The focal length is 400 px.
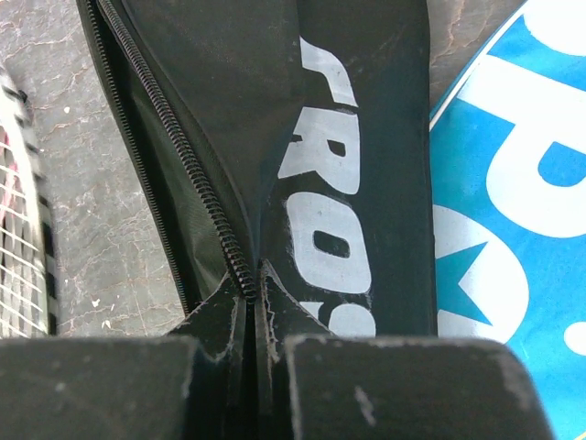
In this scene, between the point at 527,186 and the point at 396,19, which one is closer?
the point at 527,186

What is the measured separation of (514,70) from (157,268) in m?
0.301

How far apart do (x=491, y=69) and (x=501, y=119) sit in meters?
0.030

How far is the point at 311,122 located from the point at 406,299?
116mm

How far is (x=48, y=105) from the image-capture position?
0.404 m

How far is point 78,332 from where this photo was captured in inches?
15.07

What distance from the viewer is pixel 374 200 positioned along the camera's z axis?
0.239 m

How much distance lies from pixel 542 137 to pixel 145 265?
31.3 cm

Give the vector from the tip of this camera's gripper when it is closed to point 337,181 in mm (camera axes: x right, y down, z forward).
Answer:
(41, -40, 88)

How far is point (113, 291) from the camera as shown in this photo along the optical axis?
0.367 meters

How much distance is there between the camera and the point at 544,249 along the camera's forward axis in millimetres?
229

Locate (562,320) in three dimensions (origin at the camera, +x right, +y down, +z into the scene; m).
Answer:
(0.144, 0.054, 0.225)

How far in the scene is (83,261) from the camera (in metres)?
0.382

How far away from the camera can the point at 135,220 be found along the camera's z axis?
36.0cm

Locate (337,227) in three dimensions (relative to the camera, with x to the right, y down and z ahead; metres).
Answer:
(0.025, 0.005, 0.232)

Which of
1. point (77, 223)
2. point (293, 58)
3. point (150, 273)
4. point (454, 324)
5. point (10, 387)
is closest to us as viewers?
point (10, 387)

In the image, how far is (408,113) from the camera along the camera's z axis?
24.7cm

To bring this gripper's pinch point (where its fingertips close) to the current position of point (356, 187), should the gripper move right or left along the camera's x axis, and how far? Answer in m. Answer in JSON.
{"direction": "right", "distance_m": 0.053}

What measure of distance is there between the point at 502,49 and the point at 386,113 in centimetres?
7.0

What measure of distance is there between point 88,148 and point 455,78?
0.334m

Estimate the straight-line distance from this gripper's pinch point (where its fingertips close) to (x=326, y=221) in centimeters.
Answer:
9.1

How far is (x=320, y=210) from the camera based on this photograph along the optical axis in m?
0.232

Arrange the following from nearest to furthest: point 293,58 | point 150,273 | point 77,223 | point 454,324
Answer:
point 293,58
point 454,324
point 150,273
point 77,223

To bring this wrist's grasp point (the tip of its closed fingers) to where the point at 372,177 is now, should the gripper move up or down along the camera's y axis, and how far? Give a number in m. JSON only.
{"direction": "up", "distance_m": 0.043}

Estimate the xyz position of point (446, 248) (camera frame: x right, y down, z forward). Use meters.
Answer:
(0.093, 0.018, 0.250)

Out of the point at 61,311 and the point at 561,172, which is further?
the point at 61,311
